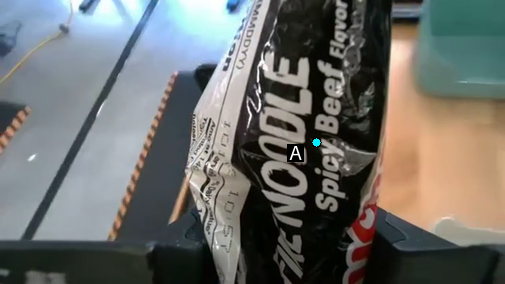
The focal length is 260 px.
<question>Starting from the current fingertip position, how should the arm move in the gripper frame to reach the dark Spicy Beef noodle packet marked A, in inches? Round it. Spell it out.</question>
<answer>Zero inches to the right, one inch up and two inches back</answer>
